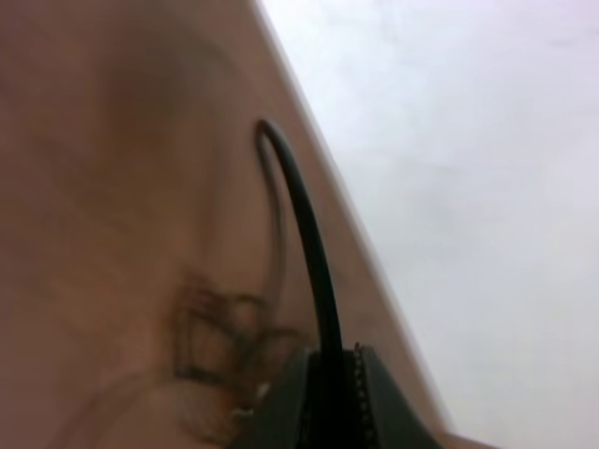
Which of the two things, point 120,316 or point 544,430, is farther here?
point 544,430

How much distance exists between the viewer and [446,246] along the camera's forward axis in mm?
560

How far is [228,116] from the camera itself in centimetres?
42.6

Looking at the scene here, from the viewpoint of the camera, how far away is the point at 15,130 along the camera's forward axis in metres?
0.293

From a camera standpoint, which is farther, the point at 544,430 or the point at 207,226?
the point at 544,430

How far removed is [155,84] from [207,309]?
0.217 meters

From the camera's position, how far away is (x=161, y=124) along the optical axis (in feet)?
1.218

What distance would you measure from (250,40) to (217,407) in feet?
1.279

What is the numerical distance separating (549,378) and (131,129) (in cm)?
71.0

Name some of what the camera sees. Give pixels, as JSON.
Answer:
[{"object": "black cable", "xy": [310, 251]}]

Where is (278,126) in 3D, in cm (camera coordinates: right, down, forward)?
(-2.3, -11.5, 48.0)

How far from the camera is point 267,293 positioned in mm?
474

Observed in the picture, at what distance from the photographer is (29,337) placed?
0.302 m

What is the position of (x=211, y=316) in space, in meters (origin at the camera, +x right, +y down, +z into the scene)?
(-0.087, 0.092, 0.417)

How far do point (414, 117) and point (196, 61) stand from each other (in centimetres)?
23.9

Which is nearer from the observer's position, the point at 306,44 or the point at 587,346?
the point at 306,44

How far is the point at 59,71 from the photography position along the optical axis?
1.021 ft

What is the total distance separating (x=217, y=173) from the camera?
41.8cm
